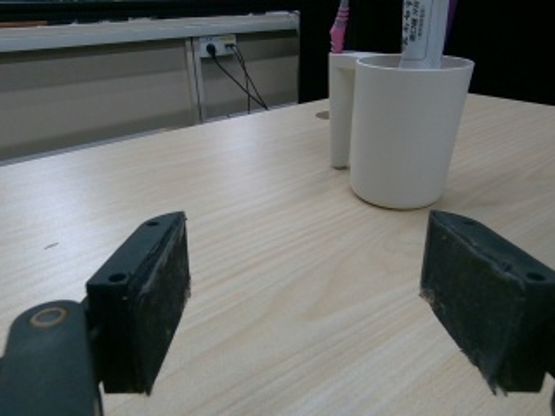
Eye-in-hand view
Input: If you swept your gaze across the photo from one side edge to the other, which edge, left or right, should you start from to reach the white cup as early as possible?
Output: Right.
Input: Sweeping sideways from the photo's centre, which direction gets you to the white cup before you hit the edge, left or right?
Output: Right.
